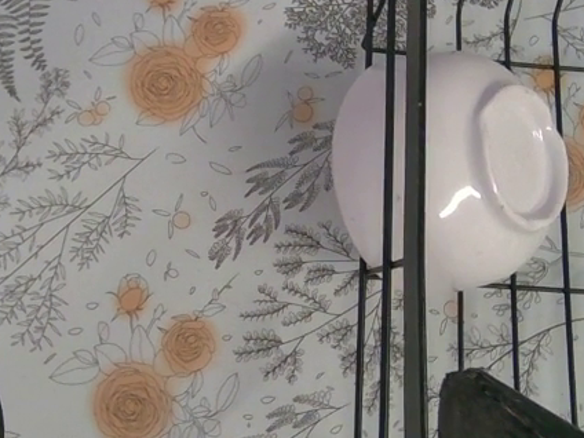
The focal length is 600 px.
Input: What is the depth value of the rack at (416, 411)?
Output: 0.163 m
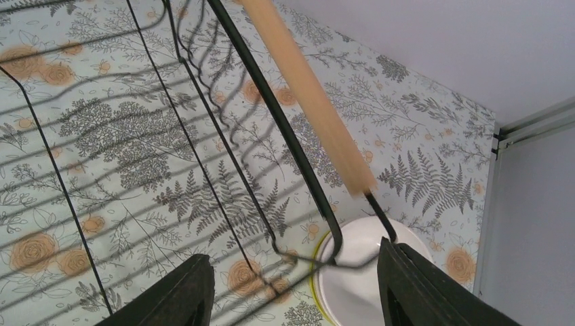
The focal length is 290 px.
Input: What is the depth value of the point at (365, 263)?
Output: 0.307 m
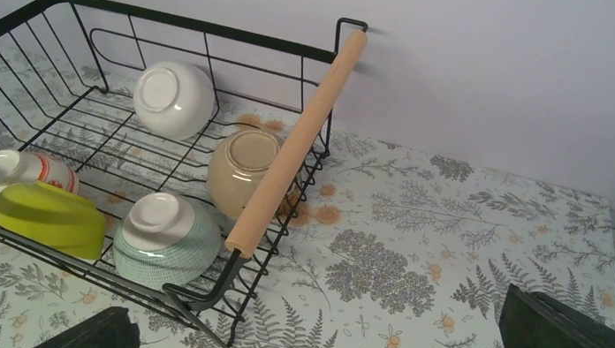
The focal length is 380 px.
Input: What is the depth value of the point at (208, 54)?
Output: 0.525 m
